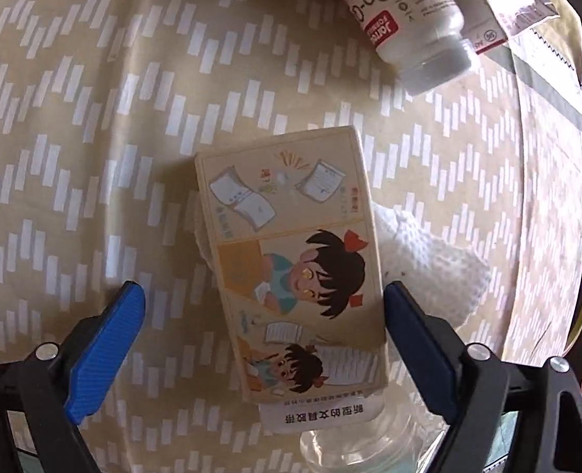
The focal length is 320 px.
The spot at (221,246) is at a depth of 11 cm.
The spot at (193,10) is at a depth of 11 cm.
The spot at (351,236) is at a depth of 11 cm.
